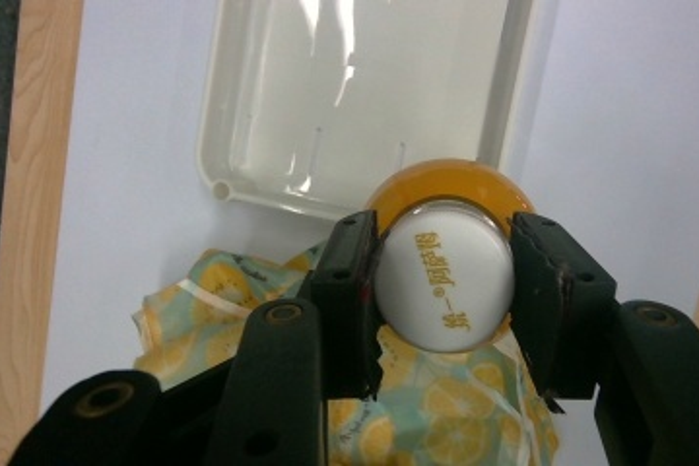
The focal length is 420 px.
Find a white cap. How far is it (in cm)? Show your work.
Position in the image: (443, 276)
Edge pixels: (444, 202), (444, 350)
Size in pixels = 350 - 202 = 148 px
Real size: about 3.4 cm
Depth = focal length * real size / size in pixels = 420 * 3.4 / 148 = 9.6 cm
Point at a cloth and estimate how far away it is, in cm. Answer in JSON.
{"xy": [459, 412], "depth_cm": 26.6}
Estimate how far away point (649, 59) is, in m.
0.285
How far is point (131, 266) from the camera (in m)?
0.346
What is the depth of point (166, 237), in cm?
34.0
